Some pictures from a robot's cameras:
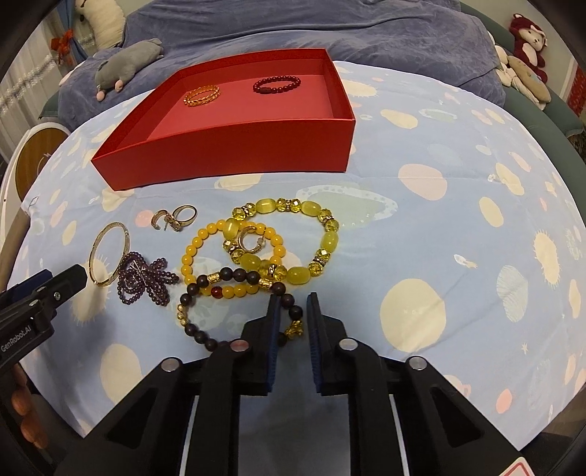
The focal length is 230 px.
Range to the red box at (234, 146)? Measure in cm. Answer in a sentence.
Relative to the camera, the red box at (234, 146) sits at a depth of 15 cm.

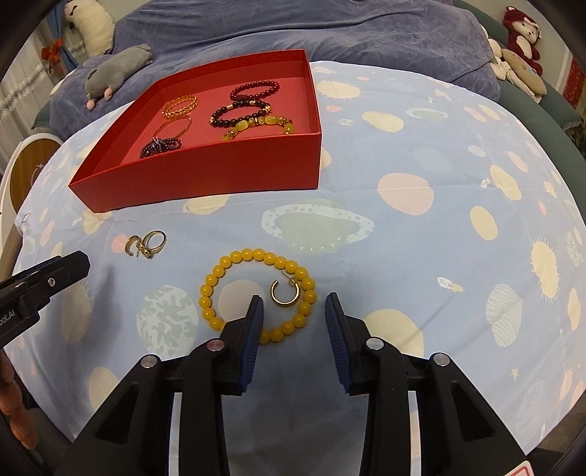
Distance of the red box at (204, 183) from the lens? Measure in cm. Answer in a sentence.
From the viewpoint of this photo, the red box at (204, 183) is 15 cm away.

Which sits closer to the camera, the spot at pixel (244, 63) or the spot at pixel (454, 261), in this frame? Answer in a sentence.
Between the spot at pixel (244, 63) and the spot at pixel (454, 261), the one that comes first in depth is the spot at pixel (454, 261).

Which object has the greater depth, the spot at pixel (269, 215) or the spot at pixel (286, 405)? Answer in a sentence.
Given the spot at pixel (269, 215) and the spot at pixel (286, 405), the farther one from the lens is the spot at pixel (269, 215).

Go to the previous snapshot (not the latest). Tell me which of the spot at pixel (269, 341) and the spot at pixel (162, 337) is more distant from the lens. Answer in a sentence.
Seen from the camera, of the spot at pixel (269, 341) and the spot at pixel (162, 337) the further one is the spot at pixel (162, 337).

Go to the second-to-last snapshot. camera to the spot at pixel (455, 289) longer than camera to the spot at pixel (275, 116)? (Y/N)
N

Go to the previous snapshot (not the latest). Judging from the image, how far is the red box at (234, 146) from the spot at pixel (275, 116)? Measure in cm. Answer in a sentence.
From the red box at (234, 146) to the spot at pixel (275, 116) it is 10 cm.

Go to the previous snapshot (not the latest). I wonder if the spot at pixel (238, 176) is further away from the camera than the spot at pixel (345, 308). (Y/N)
Y

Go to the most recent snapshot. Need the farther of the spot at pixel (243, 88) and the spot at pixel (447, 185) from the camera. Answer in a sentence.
As for the spot at pixel (243, 88) and the spot at pixel (447, 185), the farther away is the spot at pixel (243, 88).

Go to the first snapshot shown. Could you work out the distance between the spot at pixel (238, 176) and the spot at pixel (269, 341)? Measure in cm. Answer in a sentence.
The distance from the spot at pixel (238, 176) to the spot at pixel (269, 341) is 14 cm.

